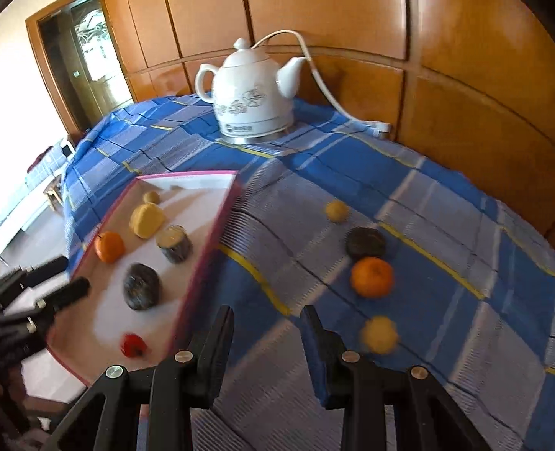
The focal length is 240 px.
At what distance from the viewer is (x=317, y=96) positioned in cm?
47.8

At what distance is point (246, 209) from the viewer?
270 mm

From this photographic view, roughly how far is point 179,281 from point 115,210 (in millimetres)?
177

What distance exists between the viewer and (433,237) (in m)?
0.246

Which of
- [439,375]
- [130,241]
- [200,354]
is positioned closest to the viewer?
[200,354]

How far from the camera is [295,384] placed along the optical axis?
16.1cm

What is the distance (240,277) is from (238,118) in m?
0.291

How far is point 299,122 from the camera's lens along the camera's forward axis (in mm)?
457

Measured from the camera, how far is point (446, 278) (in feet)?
0.693

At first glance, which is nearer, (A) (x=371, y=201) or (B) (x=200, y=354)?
(B) (x=200, y=354)

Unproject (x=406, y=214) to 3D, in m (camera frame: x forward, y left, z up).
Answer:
(0.273, -0.166, 0.018)

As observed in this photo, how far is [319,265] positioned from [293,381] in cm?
11.8

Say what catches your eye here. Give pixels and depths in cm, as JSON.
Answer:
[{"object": "checked cloth", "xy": [462, 219], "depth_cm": 26.0}]

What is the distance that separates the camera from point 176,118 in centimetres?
59.0

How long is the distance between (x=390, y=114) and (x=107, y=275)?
0.541 m

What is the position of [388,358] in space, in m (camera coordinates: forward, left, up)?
(0.168, -0.101, -0.115)

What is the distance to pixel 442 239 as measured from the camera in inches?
9.57

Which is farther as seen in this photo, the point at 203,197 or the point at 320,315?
the point at 203,197
